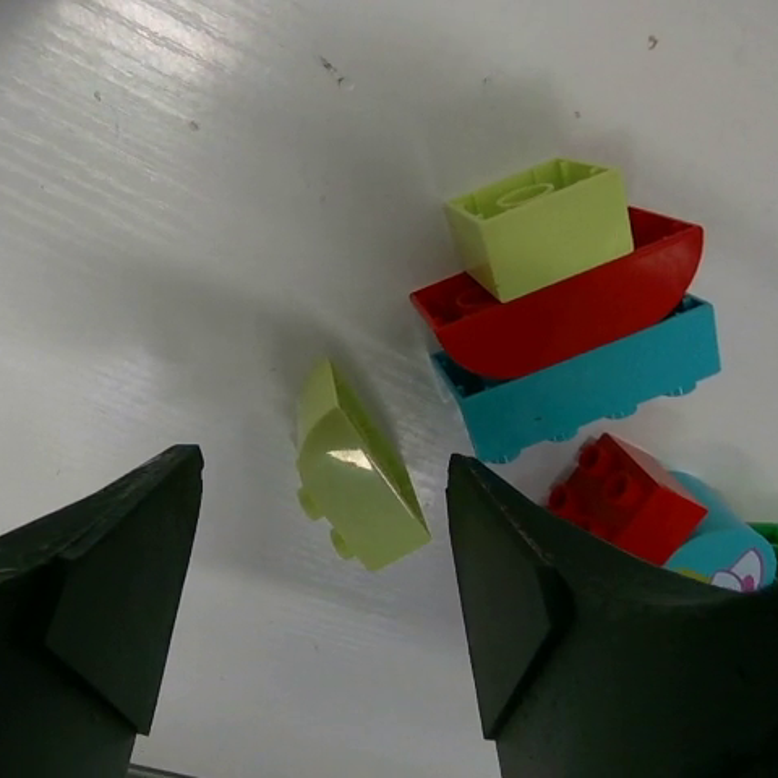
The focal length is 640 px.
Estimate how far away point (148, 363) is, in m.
0.170
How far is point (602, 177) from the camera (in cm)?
13.3
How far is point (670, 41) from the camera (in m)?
0.151
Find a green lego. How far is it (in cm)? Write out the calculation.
Pixel: (548, 222)
Edge pixels: (463, 257), (624, 193)
Size in the image = √((624 - 463)² + (257 - 193)²) = 173 px
Physical size ≈ 3.8 cm
Distance = focal length × physical size / size in the image = 640 × 3.8 / 173 = 14.1 cm
